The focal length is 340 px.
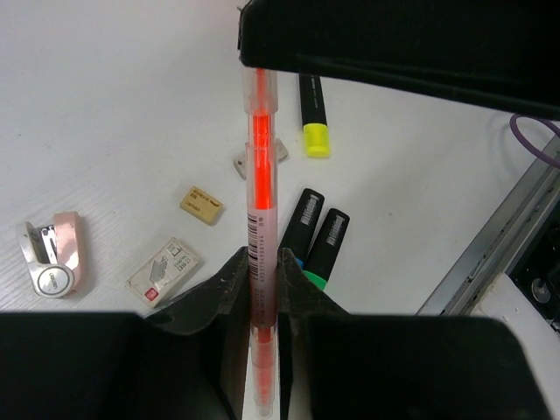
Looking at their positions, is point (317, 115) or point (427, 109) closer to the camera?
point (317, 115)

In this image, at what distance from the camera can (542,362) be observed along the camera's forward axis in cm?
38.4

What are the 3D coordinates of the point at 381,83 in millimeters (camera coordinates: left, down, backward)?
(-25, -31, -79)

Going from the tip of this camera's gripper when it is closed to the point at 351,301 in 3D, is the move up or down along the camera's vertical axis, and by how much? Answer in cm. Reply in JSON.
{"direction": "down", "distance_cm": 6.8}

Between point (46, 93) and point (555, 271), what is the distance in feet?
1.927

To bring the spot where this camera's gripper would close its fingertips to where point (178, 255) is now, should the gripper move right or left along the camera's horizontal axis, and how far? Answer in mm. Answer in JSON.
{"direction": "left", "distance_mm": 77}

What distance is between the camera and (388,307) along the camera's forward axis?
0.347 metres

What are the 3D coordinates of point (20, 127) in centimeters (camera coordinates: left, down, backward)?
(22.0, -7.6, -29.1)

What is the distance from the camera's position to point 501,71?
0.078m

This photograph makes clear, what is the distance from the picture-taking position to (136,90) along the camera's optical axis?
0.328 metres

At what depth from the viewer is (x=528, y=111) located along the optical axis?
0.247ft

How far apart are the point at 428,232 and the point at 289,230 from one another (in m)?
0.170

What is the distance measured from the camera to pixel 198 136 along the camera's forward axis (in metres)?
0.335

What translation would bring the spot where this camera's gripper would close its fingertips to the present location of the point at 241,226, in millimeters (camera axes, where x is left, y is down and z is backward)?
(28, -7, -176)

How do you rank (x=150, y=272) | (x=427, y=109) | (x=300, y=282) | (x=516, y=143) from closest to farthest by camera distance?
(x=300, y=282) → (x=150, y=272) → (x=427, y=109) → (x=516, y=143)

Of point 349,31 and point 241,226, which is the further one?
point 241,226

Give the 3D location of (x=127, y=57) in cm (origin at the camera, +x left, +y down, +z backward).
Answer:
(14.7, -15.6, -33.4)

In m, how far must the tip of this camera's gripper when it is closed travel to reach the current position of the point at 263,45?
0.092

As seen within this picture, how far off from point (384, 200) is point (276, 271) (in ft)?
0.952

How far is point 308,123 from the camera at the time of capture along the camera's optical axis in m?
0.360

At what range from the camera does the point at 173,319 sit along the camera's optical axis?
0.236ft

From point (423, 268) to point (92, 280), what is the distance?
0.325m

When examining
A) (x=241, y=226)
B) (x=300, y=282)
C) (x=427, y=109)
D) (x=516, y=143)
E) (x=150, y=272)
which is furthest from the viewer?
(x=516, y=143)

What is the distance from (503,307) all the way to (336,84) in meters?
0.321

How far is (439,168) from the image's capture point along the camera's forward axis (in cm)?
41.4

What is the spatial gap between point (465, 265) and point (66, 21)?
0.492 meters

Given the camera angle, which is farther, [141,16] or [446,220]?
[446,220]
